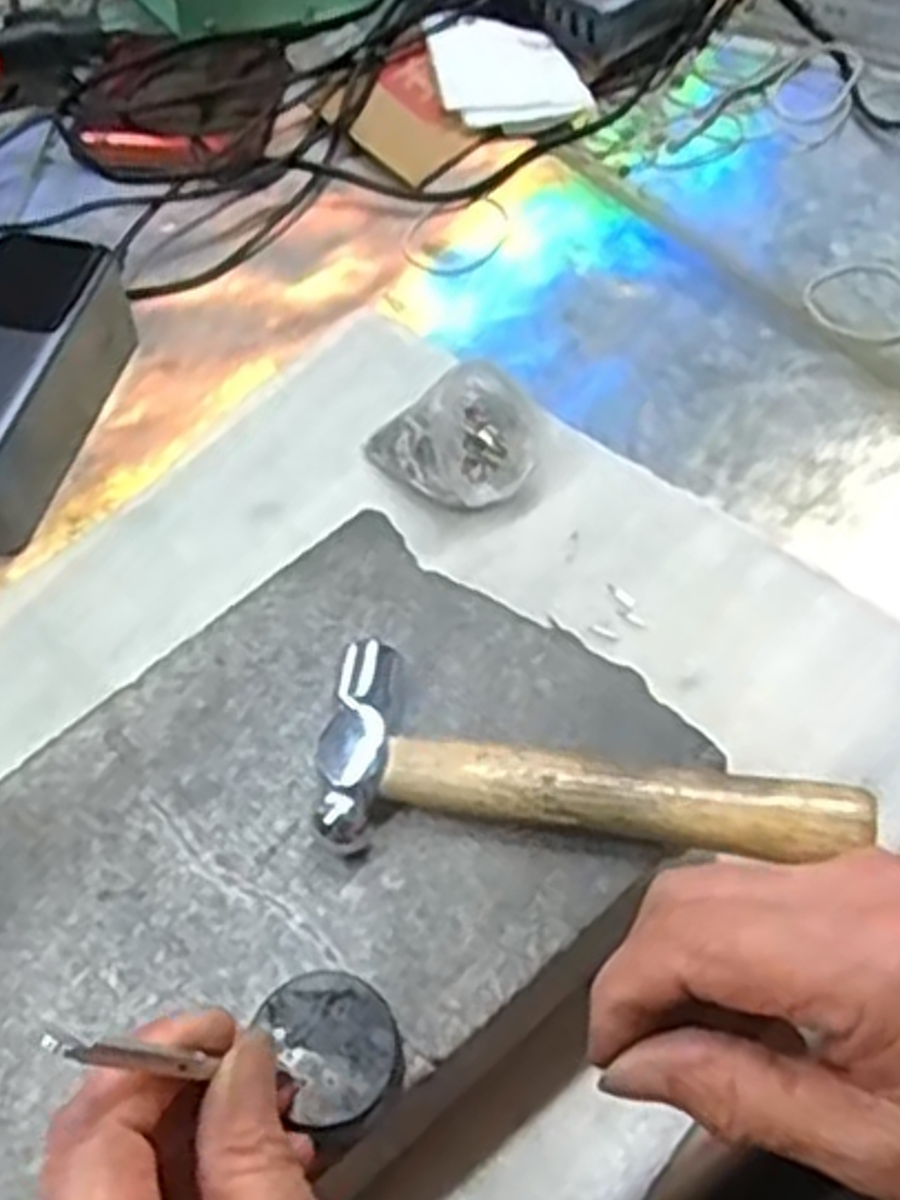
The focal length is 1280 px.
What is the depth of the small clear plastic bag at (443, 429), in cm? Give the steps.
Opposite edges: (396, 483), (515, 383)
Physical size: about 6.0 cm
Size in the image = sqrt((515 - 396)^2 + (483 - 383)^2) = 155 px
Depth = focal length * physical size / size in the image = 1280 * 6.0 / 155 = 49.5 cm
